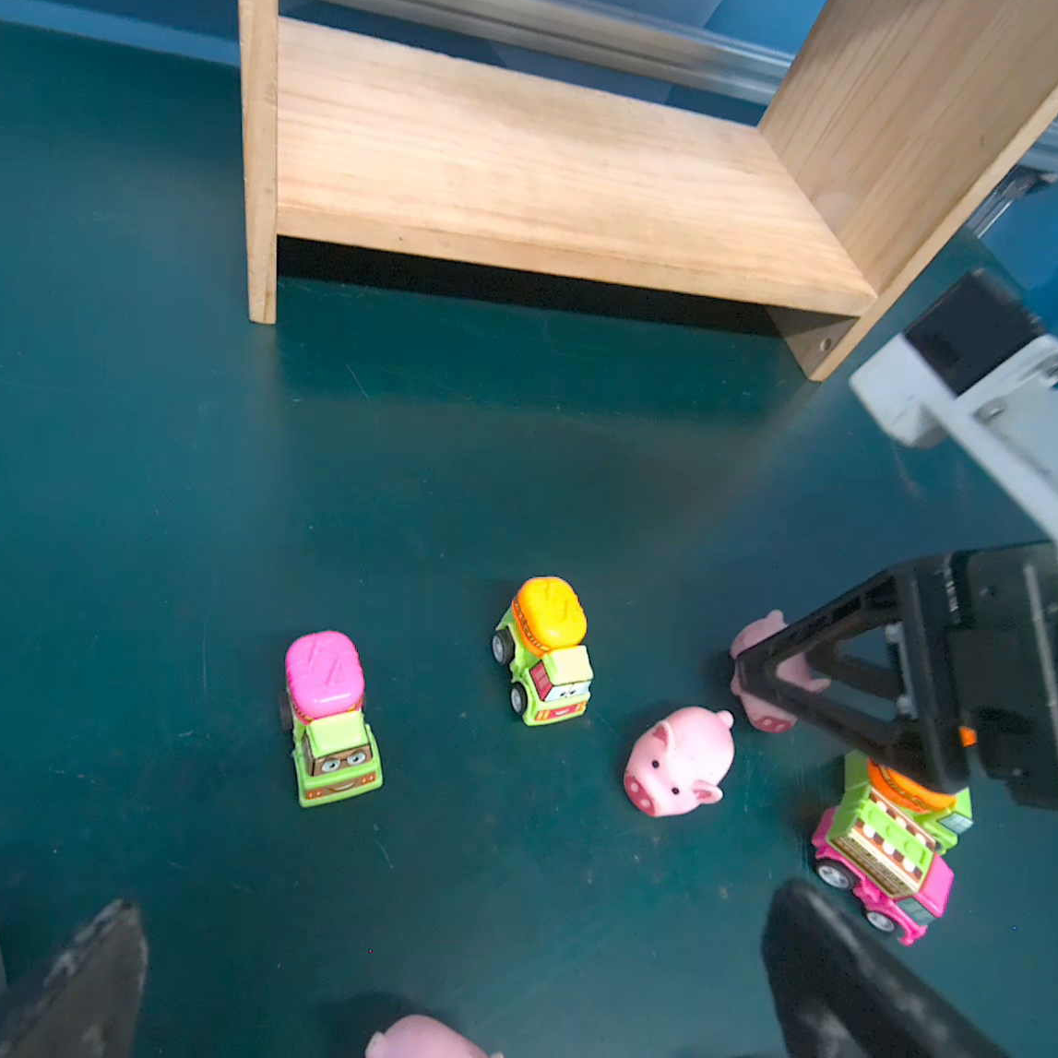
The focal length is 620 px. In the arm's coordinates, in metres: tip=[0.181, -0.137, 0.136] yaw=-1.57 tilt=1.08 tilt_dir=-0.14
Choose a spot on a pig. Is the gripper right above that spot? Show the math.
Pig: at (680, 760)
Where the gripper would land: (342, 974)
Offset right in the image ≈ 0.122 m
Offset up in the image ≈ 0.065 m
Image right, in the arm's axes = (cos(yaw), sin(yaw)) = (cos(-1.57), sin(-1.57)) = (0.001, -1.000)
Image up, in the arm's axes = (-sin(yaw), cos(yaw)) = (1.000, 0.001)
Move = offset right * image right + offset up * image up = 0.122 * (0.001, -1.000) + 0.065 * (1.000, 0.001) = (0.065, -0.122) m
Target = tip + move = (0.181, -0.137) + (0.065, -0.122) = (0.246, -0.259) m
Length of the move = sqrt(0.065^2 + (-0.122)^2) = 0.138 m
Lined up (within 0.02 m)? 0.138 >= 0.02, so no
